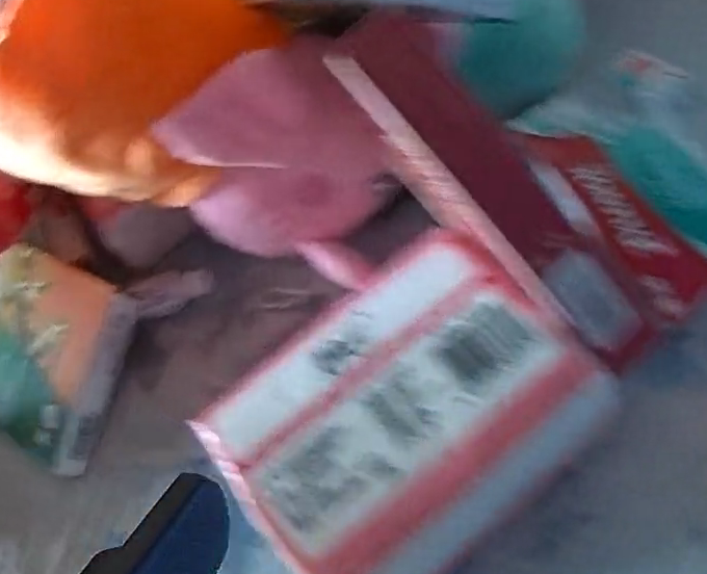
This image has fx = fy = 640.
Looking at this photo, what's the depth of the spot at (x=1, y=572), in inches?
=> 10.0 inches
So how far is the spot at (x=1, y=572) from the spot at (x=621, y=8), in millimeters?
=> 460 millimeters
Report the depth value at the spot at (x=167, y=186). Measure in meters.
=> 0.236 meters
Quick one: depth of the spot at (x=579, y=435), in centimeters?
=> 20.1 centimeters
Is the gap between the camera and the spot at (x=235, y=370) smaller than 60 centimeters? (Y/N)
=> Y
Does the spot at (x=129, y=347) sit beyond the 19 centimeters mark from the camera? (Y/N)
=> Y
